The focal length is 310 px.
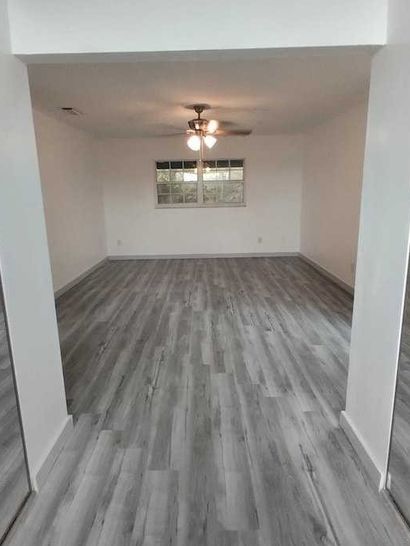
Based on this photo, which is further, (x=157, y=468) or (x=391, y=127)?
(x=157, y=468)

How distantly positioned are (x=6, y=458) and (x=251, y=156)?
586cm

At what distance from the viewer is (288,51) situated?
133cm

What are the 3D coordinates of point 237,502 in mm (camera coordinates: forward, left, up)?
(1477, -148, -1025)

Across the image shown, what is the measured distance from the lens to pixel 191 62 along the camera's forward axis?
7.45 feet

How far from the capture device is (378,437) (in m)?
1.52

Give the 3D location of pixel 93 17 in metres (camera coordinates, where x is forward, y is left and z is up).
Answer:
(1.27, 0.47, 1.09)

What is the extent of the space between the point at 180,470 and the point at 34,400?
0.79 m

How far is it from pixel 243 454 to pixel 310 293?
2955 millimetres

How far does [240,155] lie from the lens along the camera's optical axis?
6084mm

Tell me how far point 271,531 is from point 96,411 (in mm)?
1229

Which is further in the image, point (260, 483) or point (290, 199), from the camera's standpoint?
point (290, 199)

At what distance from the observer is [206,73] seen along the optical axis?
101 inches

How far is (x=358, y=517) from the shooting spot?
1395mm

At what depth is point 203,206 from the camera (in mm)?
6342

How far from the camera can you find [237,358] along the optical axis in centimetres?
267

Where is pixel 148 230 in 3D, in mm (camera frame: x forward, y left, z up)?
(6468, 1172, 893)

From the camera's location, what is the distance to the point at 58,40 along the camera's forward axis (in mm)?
1297

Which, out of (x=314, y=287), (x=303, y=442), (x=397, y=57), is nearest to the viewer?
(x=397, y=57)

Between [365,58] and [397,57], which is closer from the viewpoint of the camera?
[397,57]

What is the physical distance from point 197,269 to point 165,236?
50.6 inches

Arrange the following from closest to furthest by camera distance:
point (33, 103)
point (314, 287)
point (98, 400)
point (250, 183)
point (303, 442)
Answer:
point (303, 442), point (98, 400), point (33, 103), point (314, 287), point (250, 183)

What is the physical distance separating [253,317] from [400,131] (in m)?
2.55
